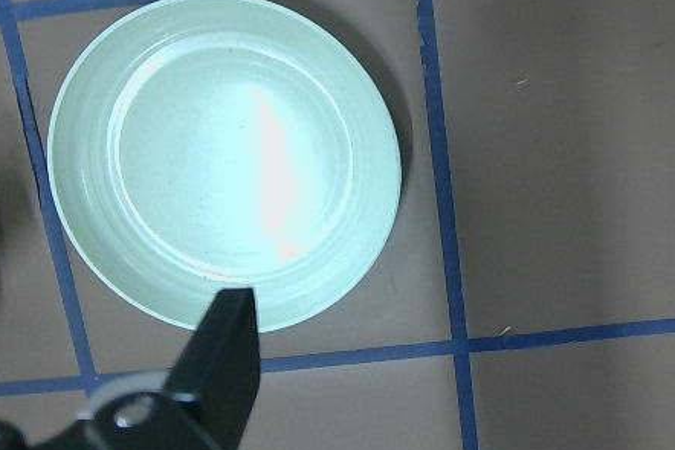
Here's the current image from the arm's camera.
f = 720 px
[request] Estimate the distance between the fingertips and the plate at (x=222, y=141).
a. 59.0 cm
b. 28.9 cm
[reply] b.
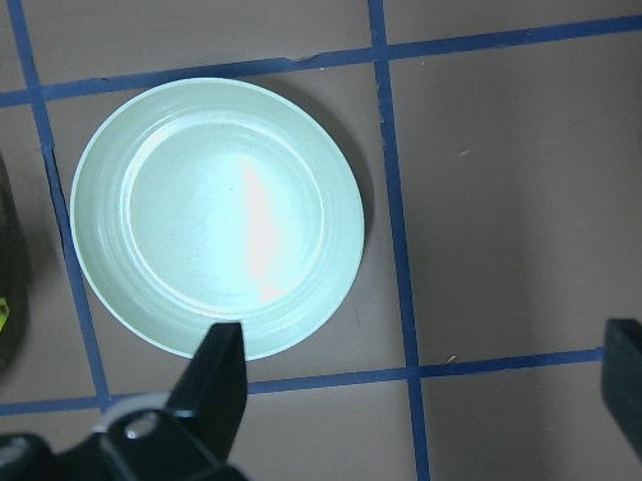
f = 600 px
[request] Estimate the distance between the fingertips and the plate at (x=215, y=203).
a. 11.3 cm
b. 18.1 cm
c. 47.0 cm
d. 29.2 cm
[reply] d.
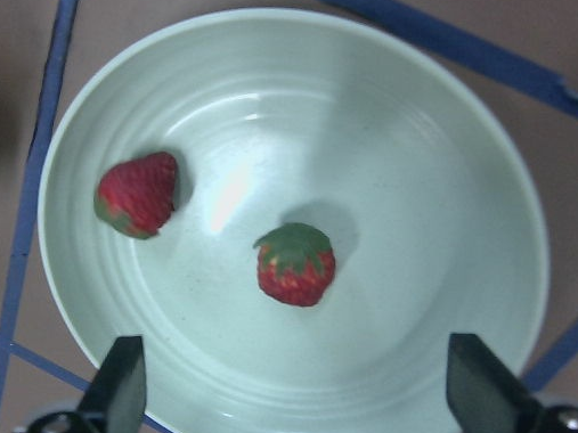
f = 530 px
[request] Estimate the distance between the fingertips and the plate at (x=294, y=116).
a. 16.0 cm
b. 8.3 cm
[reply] b.
